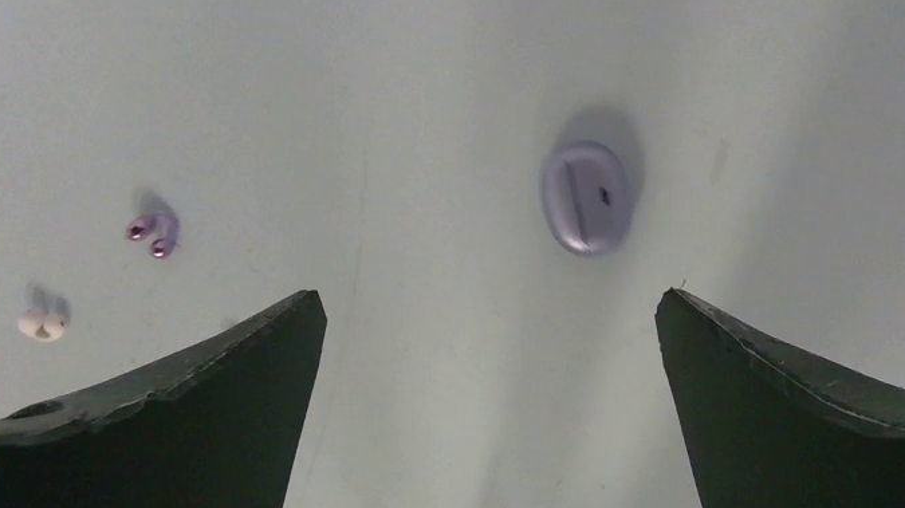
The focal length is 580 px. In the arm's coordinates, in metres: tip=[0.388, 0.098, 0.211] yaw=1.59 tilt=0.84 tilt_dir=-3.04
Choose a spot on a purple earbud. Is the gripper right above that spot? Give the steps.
Purple earbud: pixel (158, 245)
Going straight down, the gripper lands at: (522, 247)
Gap right in the picture ≈ -0.229 m
Gap up in the picture ≈ 0.000 m
Picture right, in the arm's axes = (cos(yaw), sin(yaw)) = (cos(1.59), sin(1.59)) = (-0.019, 1.000)
Picture up, in the arm's axes = (-sin(yaw), cos(yaw)) = (-1.000, -0.019)
Move = gap right × picture right + gap up × picture up = -0.229 × (-0.019, 1.000) + 0.000 × (-1.000, -0.019) = (0.004, -0.229) m
Goal = tip + move = (0.388, 0.098) + (0.004, -0.229) = (0.392, -0.131) m
Length of the move = √(0.004² + (-0.229)²) = 0.229 m
Lined up (within 0.02 m)? 0.229 ≥ 0.02, so no
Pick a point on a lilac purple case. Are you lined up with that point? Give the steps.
Lilac purple case: pixel (586, 197)
Going straight down, the gripper lands at: (522, 247)
Gap right in the picture ≈ 0.036 m
Gap up in the picture ≈ 0.029 m
Picture right, in the arm's axes = (cos(yaw), sin(yaw)) = (cos(1.59), sin(1.59)) = (-0.019, 1.000)
Picture up, in the arm's axes = (-sin(yaw), cos(yaw)) = (-1.000, -0.019)
Move = gap right × picture right + gap up × picture up = 0.036 × (-0.019, 1.000) + 0.029 × (-1.000, -0.019) = (-0.030, 0.035) m
Goal = tip + move = (0.388, 0.098) + (-0.030, 0.035) = (0.358, 0.133) m
Length of the move = √((-0.030)² + 0.035²) = 0.046 m
Lined up (within 0.02 m)? 0.046 ≥ 0.02, so no
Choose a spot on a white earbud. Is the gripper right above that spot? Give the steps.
White earbud: pixel (43, 325)
Going straight down, the gripper lands at: (522, 247)
Gap right in the picture ≈ -0.319 m
Gap up in the picture ≈ -0.054 m
Picture right, in the arm's axes = (cos(yaw), sin(yaw)) = (cos(1.59), sin(1.59)) = (-0.019, 1.000)
Picture up, in the arm's axes = (-sin(yaw), cos(yaw)) = (-1.000, -0.019)
Move = gap right × picture right + gap up × picture up = -0.319 × (-0.019, 1.000) + (-0.054) × (-1.000, -0.019) = (0.060, -0.318) m
Goal = tip + move = (0.388, 0.098) + (0.060, -0.318) = (0.448, -0.220) m
Length of the move = √(0.060² + (-0.318)²) = 0.324 m
Lined up (within 0.02 m)? 0.324 ≥ 0.02, so no
